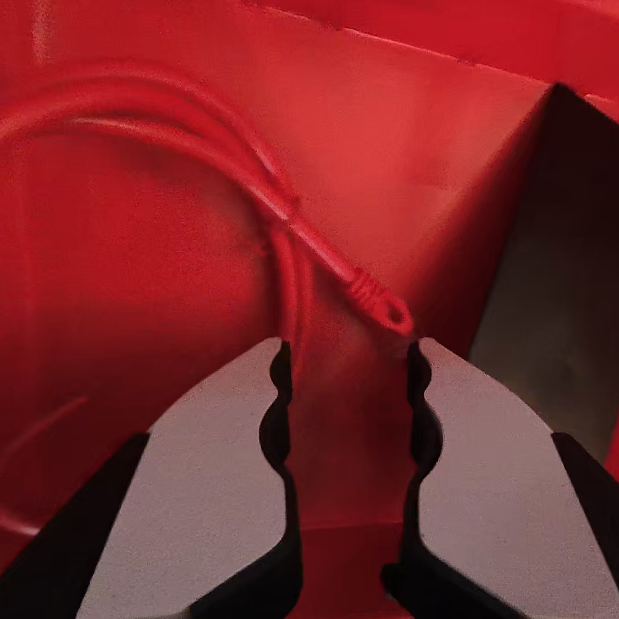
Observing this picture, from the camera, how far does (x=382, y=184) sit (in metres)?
0.178

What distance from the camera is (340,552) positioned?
194 millimetres

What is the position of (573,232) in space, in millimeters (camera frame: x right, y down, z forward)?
(96, -27, 177)

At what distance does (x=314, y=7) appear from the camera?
15.4 centimetres

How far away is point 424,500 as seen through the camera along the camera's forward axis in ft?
0.245

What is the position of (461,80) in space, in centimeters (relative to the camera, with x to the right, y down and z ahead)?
(5.2, -7.5, 17.5)

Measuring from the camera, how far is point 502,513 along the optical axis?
0.071 m

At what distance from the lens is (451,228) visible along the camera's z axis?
187 millimetres

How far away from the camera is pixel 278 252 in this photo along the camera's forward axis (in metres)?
0.162

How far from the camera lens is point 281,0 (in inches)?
6.02

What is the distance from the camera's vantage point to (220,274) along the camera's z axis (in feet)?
0.564

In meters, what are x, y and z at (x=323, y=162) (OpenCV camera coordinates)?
(0.006, -0.047, 0.173)
